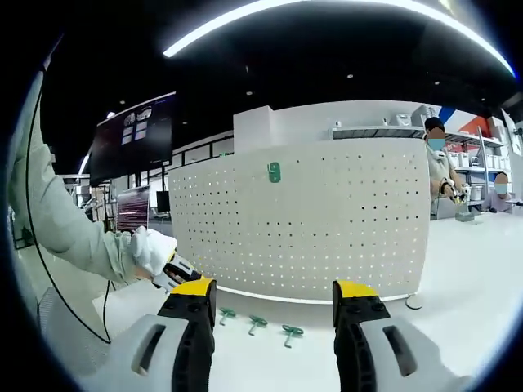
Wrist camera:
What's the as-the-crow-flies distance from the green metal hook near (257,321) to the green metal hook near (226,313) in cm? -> From the green metal hook near (257,321) to the green metal hook near (226,313) it is 7.7 centimetres.
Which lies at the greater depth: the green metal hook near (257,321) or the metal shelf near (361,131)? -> Given the green metal hook near (257,321) and the metal shelf near (361,131), the farther one from the lens is the metal shelf.
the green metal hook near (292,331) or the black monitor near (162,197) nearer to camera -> Of the two, the green metal hook near (292,331) and the black monitor near (162,197), the one nearest the camera is the green metal hook.
